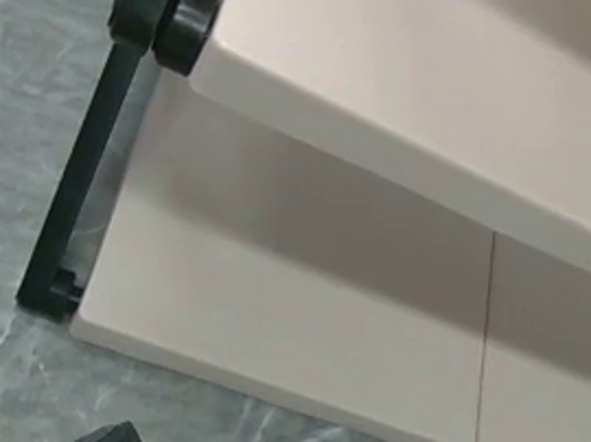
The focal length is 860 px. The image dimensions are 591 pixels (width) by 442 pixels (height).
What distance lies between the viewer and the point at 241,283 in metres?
0.47

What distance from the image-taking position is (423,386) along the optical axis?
0.48 m

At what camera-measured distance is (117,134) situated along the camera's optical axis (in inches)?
20.10

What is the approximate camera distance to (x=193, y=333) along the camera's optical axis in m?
0.44

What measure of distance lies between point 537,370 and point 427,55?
28.8 cm

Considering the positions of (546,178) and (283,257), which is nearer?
(546,178)

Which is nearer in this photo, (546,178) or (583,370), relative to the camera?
(546,178)

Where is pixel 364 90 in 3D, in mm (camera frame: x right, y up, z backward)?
(22, 40, -278)

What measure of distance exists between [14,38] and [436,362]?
11.77 inches

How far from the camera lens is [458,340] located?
0.51 metres

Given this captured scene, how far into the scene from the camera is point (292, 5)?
0.28 metres

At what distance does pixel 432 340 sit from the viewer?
500mm

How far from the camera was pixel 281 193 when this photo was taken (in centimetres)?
50.8

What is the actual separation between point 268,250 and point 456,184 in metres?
0.21

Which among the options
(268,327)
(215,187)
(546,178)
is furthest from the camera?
(215,187)

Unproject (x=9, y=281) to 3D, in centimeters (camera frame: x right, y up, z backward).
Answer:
(-14.1, -3.1, -44.7)

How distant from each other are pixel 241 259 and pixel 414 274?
0.361ft

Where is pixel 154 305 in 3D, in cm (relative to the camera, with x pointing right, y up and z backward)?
(-7.0, -4.3, -44.2)

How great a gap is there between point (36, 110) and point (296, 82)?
0.893ft

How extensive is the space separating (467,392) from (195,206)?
188mm

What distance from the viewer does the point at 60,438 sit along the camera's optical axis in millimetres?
417

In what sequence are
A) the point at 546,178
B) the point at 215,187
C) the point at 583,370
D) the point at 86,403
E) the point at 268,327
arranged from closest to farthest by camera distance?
the point at 546,178 < the point at 86,403 < the point at 268,327 < the point at 215,187 < the point at 583,370

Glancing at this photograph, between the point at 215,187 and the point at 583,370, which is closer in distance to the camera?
the point at 215,187
